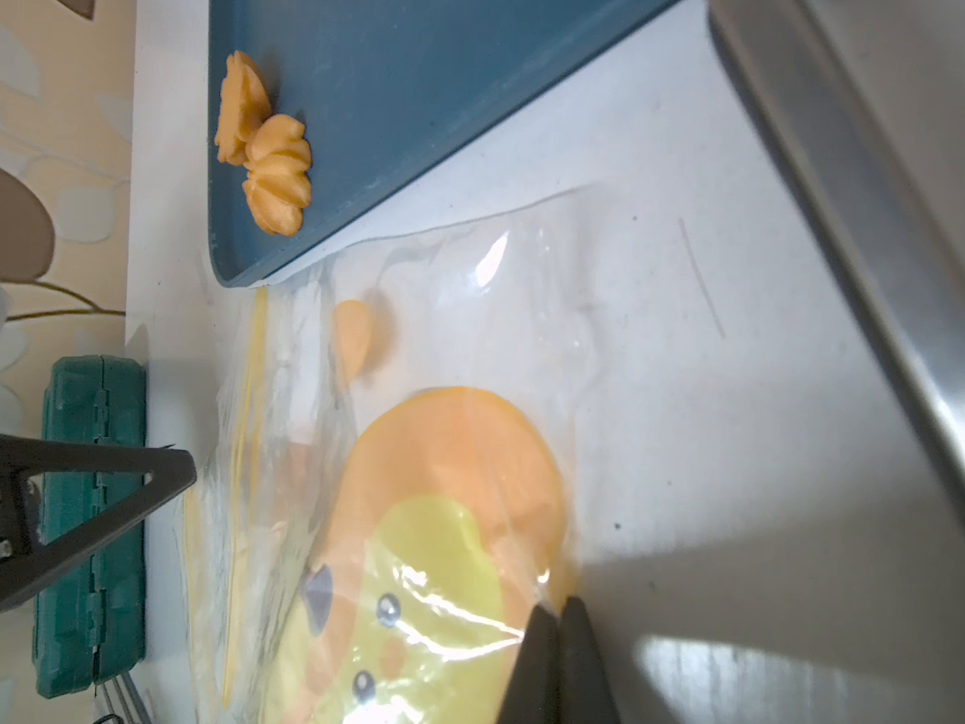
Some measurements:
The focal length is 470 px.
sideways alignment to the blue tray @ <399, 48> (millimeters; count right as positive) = -47
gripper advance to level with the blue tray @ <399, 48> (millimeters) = 101
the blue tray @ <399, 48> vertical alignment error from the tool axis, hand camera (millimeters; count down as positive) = -104
